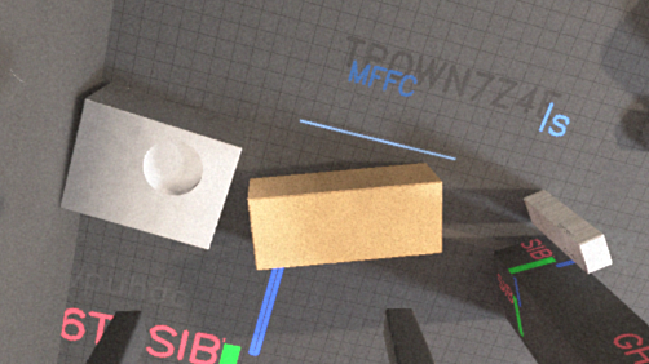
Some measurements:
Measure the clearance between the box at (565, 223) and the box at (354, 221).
6 cm.
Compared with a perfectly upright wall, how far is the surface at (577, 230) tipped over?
0°.
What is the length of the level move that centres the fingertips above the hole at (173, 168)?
5 cm.
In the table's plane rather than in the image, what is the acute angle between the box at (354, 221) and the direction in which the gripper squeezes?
4°.
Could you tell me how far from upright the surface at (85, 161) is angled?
90°.
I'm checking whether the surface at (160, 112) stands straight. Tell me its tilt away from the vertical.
0°.
